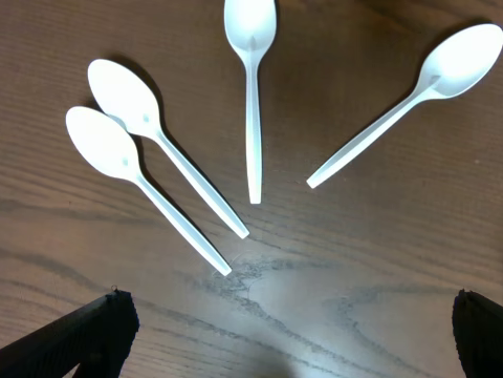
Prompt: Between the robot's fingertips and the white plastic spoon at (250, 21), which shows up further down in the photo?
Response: the robot's fingertips

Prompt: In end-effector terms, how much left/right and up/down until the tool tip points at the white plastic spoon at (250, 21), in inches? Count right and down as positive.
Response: -1.1, -2.9

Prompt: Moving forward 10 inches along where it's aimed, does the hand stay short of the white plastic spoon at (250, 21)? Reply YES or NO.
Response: NO

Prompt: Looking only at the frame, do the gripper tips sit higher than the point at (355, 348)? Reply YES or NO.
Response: YES

